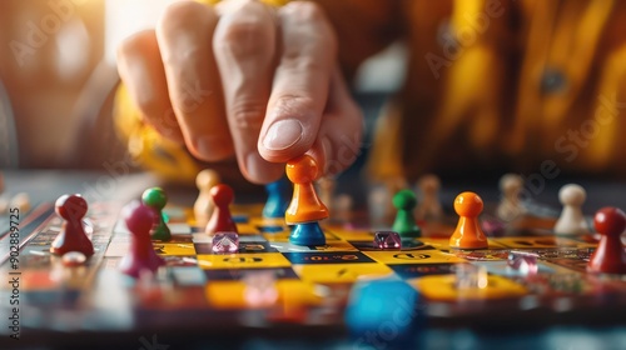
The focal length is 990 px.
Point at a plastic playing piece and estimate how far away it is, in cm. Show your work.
Position in the image: (140, 240)
Edges: (139, 275), (140, 203)
Size in the image = √((140 − 139)² + (275 − 203)²) = 72 px
Physical size ≈ 2.4 cm
Depth = focal length × physical size / size in the image = 990 × 2.4 / 72 = 33.0 cm
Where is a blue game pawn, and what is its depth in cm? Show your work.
Position in the image: (277, 199)
Edges: (272, 216), (283, 178)
Size in the image = √((283 − 272)² + (216 − 178)²) = 40 px
Physical size ≈ 1.9 cm
Depth = focal length × physical size / size in the image = 990 × 1.9 / 40 = 47.0 cm
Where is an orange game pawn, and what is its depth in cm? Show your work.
Position in the image: (304, 204)
Edges: (301, 156), (308, 245)
Size in the image = √((308 − 301)² + (245 − 156)²) = 89 px
Physical size ≈ 3.4 cm
Depth = focal length × physical size / size in the image = 990 × 3.4 / 89 = 37.8 cm
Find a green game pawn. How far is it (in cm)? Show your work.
Position in the image: (158, 205)
Edges: (153, 188), (163, 240)
Size in the image = √((163 − 153)² + (240 − 188)²) = 53 px
Physical size ≈ 2.1 cm
Depth = focal length × physical size / size in the image = 990 × 2.1 / 53 = 39.2 cm
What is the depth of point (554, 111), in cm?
58.8
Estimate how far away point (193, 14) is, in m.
0.438
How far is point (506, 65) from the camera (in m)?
0.598
